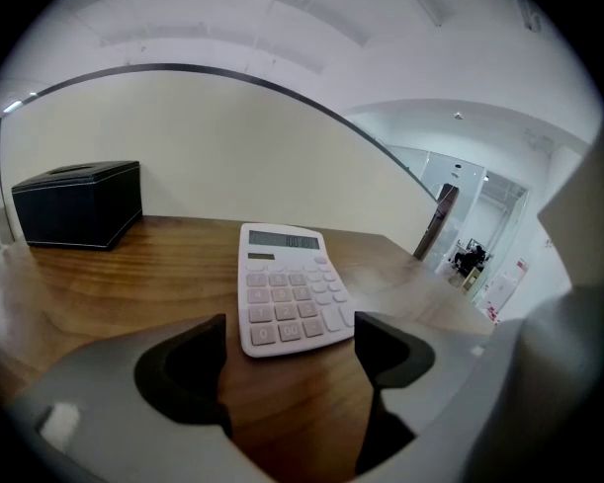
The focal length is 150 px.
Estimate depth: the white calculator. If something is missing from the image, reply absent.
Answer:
13.9 centimetres
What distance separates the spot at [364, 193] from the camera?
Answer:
39.8 centimetres
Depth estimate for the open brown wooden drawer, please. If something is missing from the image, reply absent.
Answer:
absent
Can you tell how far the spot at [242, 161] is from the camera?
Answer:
23.2 centimetres
